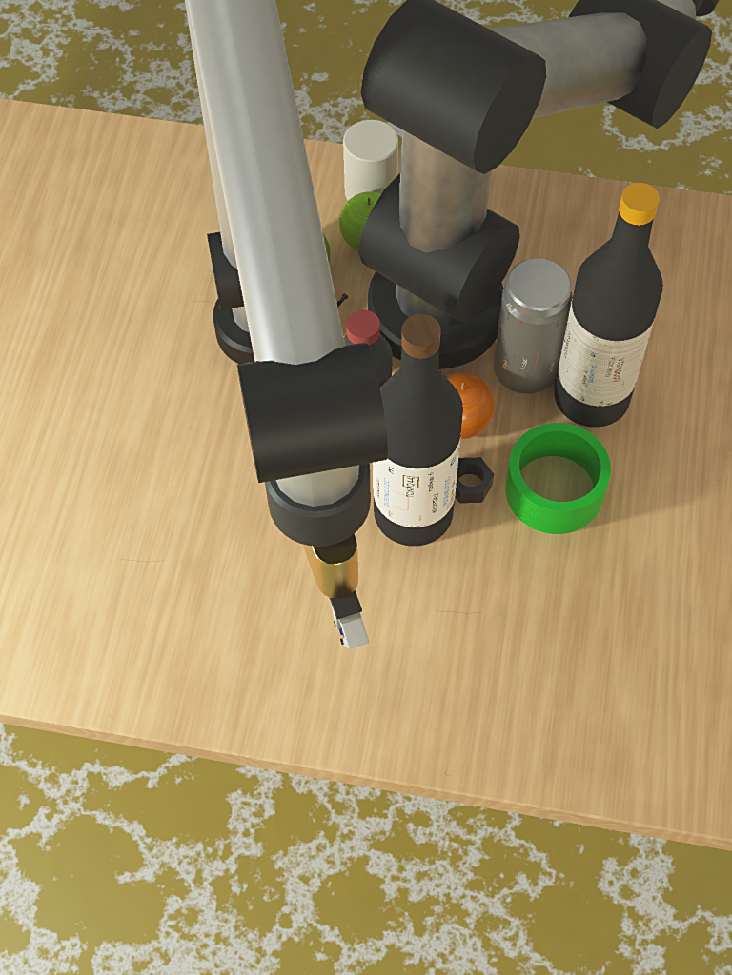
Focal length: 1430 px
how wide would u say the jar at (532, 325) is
6 cm

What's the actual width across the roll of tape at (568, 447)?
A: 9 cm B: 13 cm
A

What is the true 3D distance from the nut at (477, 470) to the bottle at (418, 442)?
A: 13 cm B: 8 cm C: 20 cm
C

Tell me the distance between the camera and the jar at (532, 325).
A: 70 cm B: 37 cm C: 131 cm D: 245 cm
C

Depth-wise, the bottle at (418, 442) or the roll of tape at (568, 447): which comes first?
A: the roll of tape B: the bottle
B

